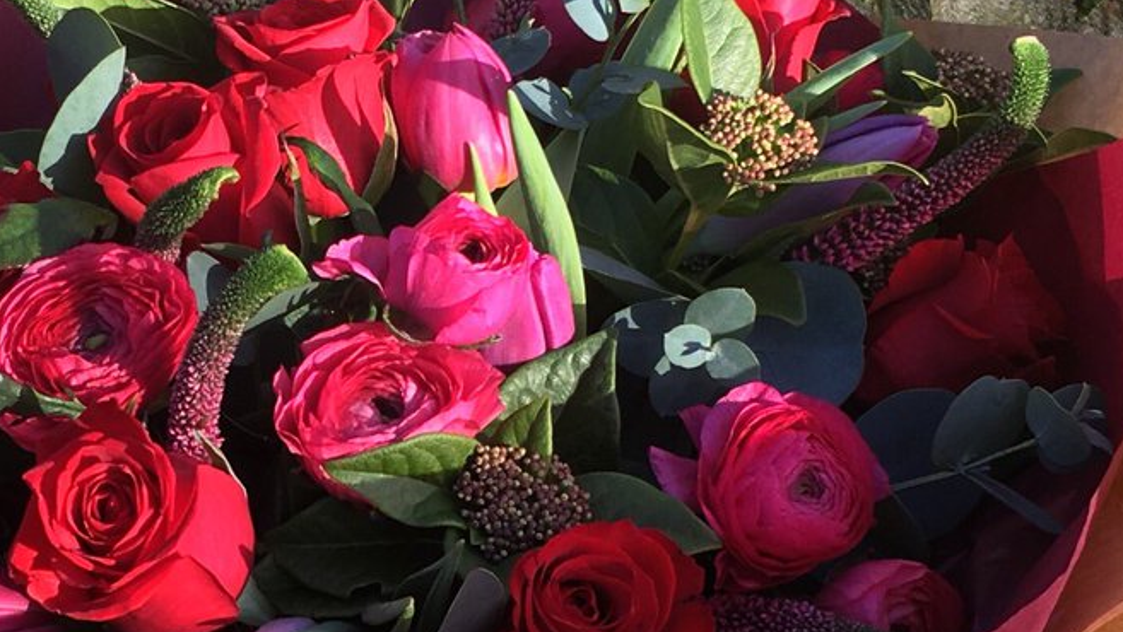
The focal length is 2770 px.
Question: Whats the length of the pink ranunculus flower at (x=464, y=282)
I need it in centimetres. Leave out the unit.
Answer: 5.8

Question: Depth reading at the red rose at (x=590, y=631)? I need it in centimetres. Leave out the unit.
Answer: 60.9

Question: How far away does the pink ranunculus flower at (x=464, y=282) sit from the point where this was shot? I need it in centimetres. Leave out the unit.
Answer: 63.2

